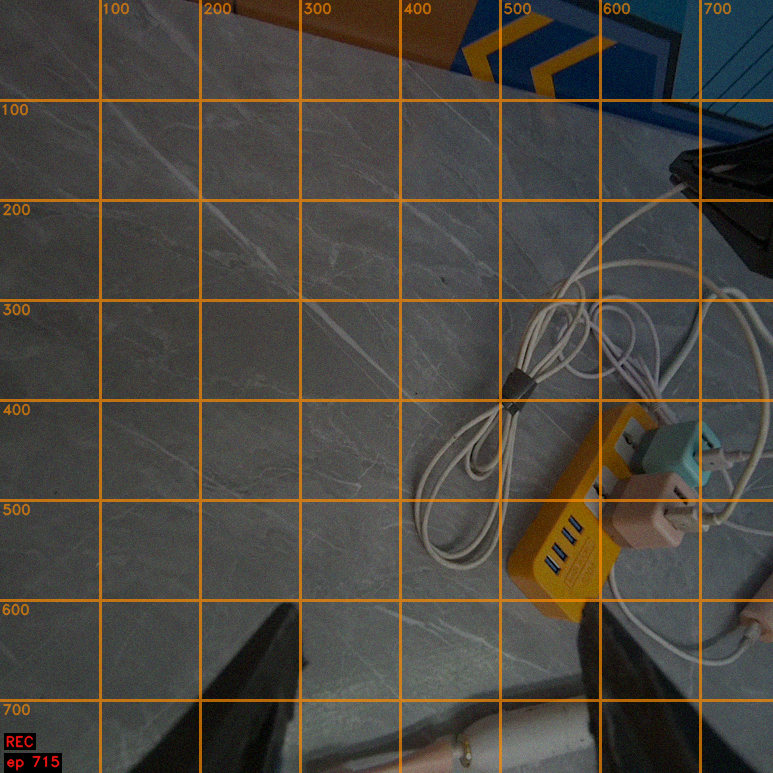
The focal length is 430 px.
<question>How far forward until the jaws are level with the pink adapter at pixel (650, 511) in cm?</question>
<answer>It's 13.7 cm.</answer>
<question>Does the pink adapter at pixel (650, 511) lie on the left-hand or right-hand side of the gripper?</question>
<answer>Going by the photo, right.</answer>
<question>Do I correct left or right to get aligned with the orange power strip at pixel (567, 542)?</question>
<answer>Right, no doubt.</answer>
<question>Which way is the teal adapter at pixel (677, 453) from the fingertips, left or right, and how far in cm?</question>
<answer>It comes to 15.6 cm right.</answer>
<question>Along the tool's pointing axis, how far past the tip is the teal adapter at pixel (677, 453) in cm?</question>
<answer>It's 17.3 cm.</answer>
